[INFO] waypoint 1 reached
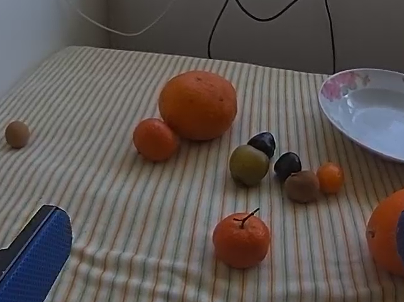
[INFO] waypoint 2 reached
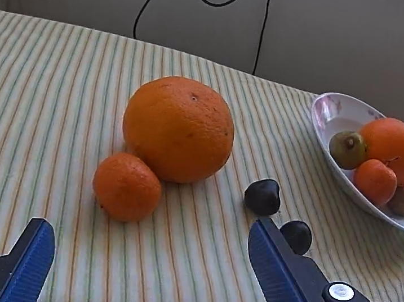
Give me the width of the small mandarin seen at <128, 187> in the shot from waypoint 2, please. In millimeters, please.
40 mm.

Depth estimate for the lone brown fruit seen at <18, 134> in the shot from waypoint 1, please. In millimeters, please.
318 mm.

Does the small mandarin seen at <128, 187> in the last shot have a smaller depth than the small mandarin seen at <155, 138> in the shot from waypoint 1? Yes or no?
Yes.

